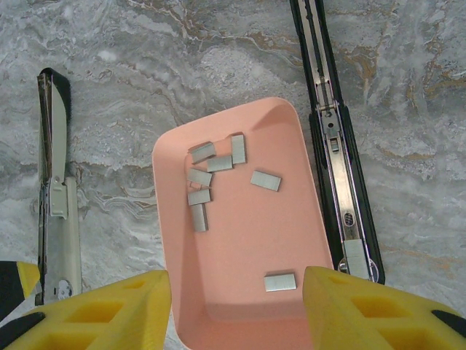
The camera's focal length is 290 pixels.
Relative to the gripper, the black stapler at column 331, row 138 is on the right.
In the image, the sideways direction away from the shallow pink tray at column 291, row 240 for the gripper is left.
